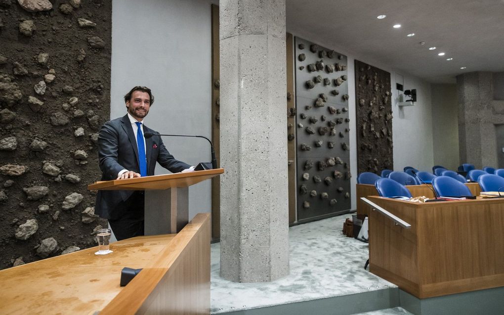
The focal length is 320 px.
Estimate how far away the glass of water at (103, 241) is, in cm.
132.9
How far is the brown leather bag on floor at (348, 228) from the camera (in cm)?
459.8
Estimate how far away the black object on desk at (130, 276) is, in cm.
94.1
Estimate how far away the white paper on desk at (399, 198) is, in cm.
290.6
